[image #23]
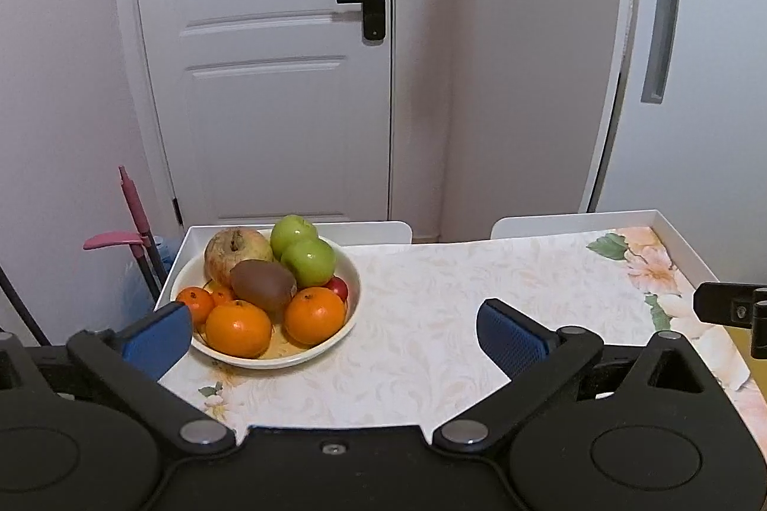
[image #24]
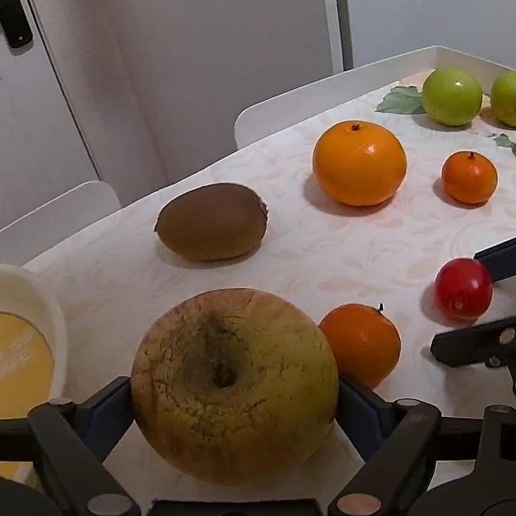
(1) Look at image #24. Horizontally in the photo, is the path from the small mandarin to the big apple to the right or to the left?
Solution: Left
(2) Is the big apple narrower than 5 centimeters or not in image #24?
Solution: No
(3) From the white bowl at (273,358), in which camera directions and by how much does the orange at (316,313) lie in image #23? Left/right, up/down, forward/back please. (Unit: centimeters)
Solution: 3.6 centimeters to the right, 3.5 centimeters up, 2.7 centimeters forward
